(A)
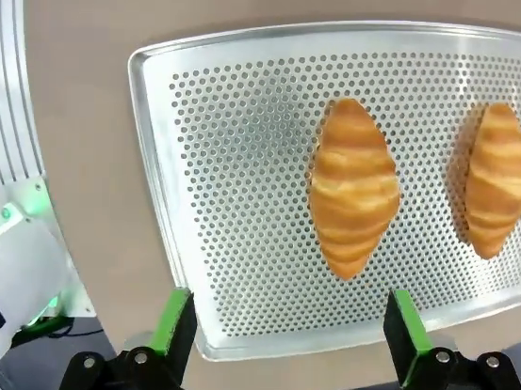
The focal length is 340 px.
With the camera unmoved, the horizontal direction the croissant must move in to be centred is left.
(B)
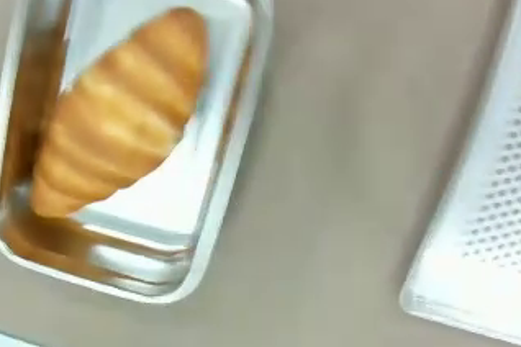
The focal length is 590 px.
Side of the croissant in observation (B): left.
